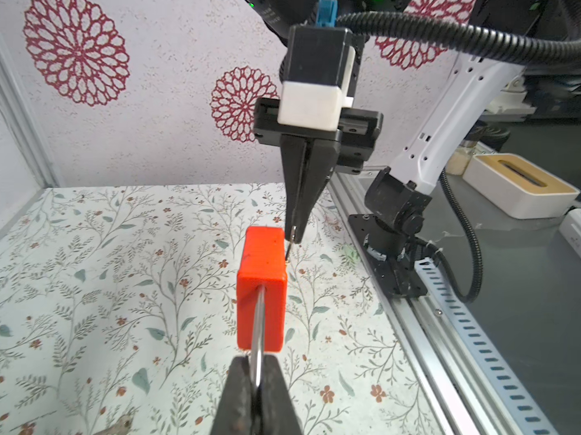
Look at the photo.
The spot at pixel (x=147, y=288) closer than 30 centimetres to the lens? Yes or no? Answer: no
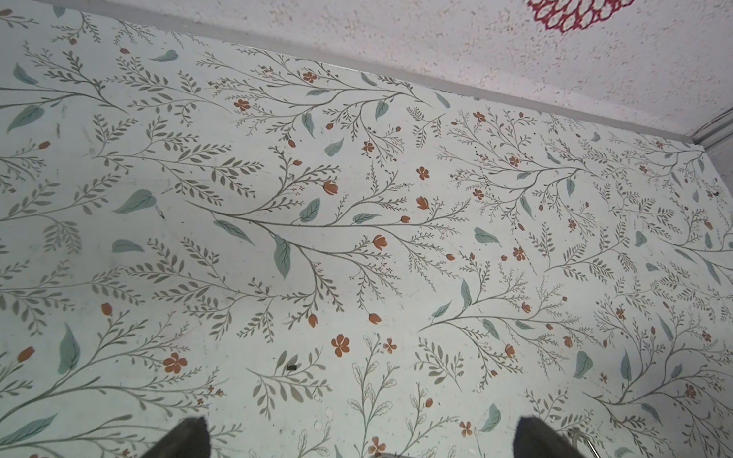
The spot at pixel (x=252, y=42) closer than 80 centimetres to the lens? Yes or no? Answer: yes
